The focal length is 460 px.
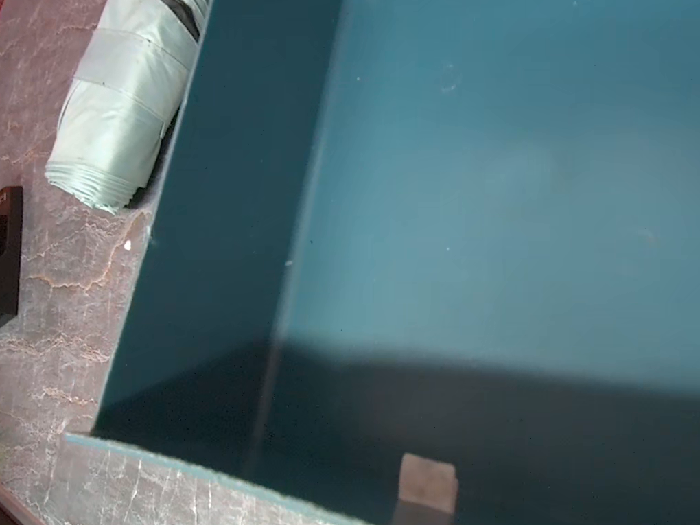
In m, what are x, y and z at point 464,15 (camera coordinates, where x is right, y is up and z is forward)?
(0.041, 0.078, 0.162)

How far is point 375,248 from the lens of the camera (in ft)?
0.512

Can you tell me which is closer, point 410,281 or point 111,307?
point 410,281

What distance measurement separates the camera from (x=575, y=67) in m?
0.134

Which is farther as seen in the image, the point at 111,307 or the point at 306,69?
the point at 111,307

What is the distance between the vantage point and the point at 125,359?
5.49 inches

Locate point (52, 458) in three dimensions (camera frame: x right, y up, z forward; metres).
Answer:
(-0.167, -0.106, 0.279)

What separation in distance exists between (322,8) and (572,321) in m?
0.145

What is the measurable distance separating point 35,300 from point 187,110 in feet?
0.824

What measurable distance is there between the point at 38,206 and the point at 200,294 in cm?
28.1

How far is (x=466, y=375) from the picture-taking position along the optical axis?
0.414 feet

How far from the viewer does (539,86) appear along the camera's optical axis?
0.139 m

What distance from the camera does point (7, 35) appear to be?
0.502m

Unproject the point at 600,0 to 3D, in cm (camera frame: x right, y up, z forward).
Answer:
(7.5, 7.1, 13.5)

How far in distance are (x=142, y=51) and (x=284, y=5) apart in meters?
0.128

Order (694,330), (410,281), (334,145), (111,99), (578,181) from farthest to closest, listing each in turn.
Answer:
(111,99), (334,145), (410,281), (578,181), (694,330)

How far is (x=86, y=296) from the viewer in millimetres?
303

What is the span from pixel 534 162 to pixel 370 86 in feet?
0.238

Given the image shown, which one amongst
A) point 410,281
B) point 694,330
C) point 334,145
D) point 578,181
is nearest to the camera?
point 694,330

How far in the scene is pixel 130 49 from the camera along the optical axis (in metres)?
0.274

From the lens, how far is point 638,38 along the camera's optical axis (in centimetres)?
12.6

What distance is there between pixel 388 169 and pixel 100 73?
19.7 cm

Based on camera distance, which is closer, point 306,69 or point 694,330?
point 694,330
